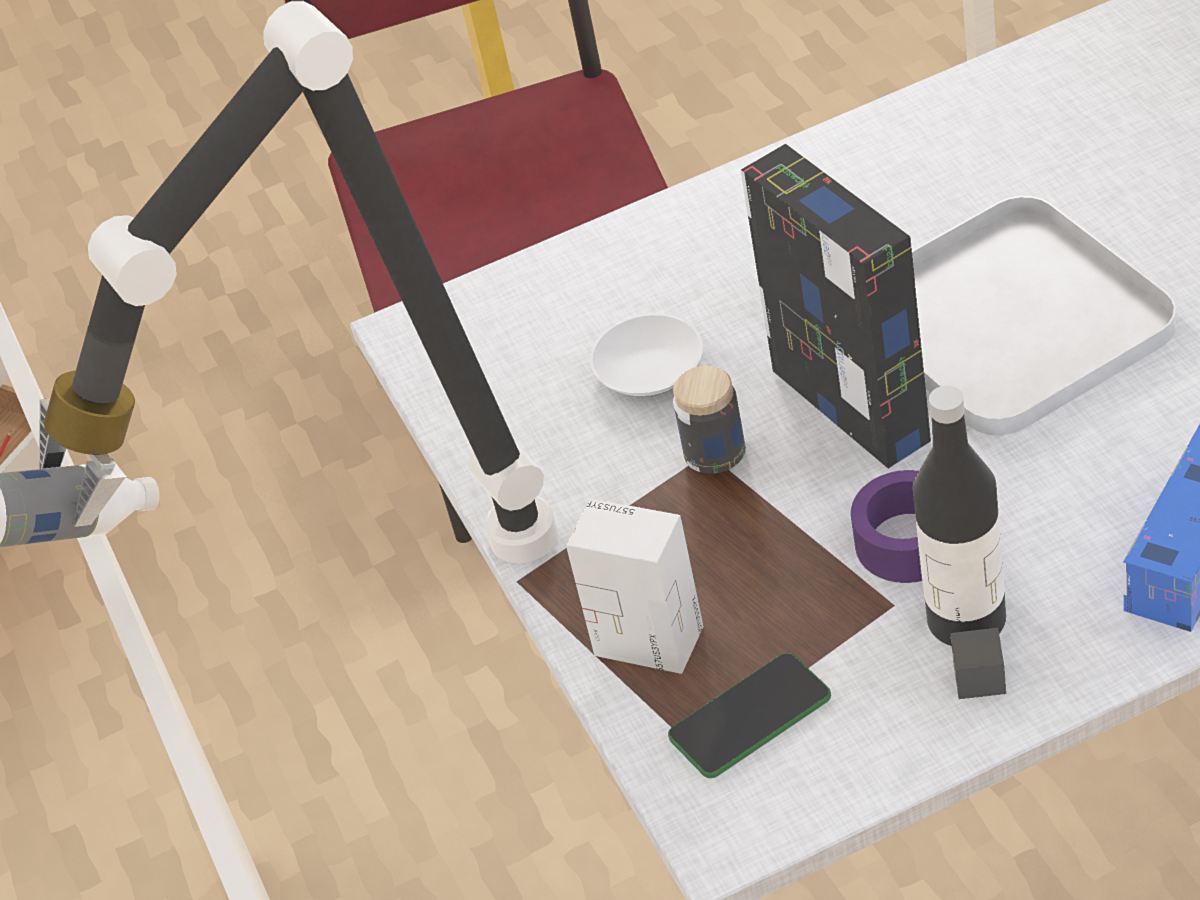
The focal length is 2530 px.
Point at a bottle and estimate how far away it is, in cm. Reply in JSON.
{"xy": [55, 505], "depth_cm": 219.0}
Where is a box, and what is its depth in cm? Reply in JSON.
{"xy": [838, 303], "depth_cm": 247.6}
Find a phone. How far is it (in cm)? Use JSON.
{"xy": [749, 715], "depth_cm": 238.1}
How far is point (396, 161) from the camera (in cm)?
363.3
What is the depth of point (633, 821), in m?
3.33
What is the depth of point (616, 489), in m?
2.63
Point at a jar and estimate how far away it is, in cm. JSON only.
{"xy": [708, 419], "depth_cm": 255.5}
